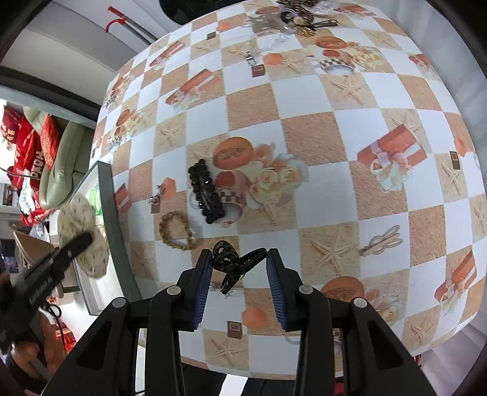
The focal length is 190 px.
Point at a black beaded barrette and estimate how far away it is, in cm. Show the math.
Location: (207, 197)
Edges: (194, 195), (215, 188)
Span in pixels = sqrt((215 - 194)^2 + (195 - 188)^2) = 22 px
True span ≈ 2.8 cm
Distance = focal length * true span / span in pixels = 190 * 2.8 / 22 = 24.2 cm
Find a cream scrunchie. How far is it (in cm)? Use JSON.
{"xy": [97, 253], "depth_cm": 16.6}
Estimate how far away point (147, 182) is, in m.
0.28
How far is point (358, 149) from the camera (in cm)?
17.2
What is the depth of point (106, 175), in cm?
30.2
